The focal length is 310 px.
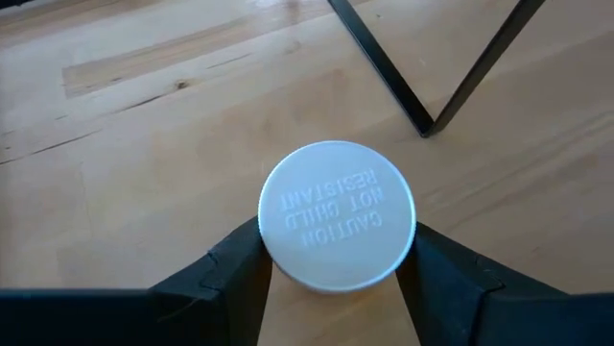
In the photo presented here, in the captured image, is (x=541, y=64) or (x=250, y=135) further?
(x=541, y=64)

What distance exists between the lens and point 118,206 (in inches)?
5.98

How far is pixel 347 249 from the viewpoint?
0.083 metres

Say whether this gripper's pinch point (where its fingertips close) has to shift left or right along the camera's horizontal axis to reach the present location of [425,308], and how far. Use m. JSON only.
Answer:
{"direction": "right", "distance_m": 0.020}

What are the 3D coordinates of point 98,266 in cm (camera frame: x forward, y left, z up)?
(14.1, 9.7, -4.2)

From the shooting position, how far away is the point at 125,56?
0.186 metres

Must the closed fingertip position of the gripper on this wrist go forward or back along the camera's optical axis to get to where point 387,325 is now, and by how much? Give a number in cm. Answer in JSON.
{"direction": "forward", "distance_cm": 2.4}

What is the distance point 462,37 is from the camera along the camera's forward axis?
7.67 inches

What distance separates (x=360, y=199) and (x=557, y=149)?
14.4 cm

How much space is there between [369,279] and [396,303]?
0.068 m

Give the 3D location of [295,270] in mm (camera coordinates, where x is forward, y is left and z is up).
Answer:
(82, 4, -25)

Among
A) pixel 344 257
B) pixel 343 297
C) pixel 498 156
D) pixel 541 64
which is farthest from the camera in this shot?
pixel 541 64

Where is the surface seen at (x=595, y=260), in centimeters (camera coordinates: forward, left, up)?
(14.5, -13.4, -4.0)

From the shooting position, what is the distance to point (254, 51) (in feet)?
0.620

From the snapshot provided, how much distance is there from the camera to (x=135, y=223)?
0.488ft

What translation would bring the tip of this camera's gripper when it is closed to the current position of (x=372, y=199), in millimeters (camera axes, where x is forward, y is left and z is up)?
(-21, -8, 12)

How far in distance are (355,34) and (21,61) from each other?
203mm

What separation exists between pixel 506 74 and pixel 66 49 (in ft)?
0.875

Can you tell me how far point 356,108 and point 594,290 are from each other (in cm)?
14.1

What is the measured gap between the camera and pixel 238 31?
19.5 cm

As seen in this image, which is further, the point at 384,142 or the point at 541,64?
the point at 541,64

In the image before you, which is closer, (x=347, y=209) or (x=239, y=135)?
(x=347, y=209)

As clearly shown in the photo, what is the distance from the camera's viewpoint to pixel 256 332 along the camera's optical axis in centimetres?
8.2

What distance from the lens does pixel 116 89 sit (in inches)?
6.98

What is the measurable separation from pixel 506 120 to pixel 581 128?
42 mm

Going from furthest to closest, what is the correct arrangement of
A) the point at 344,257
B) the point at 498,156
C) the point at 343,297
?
the point at 498,156, the point at 343,297, the point at 344,257

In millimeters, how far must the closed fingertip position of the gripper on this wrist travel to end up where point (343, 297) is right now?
45
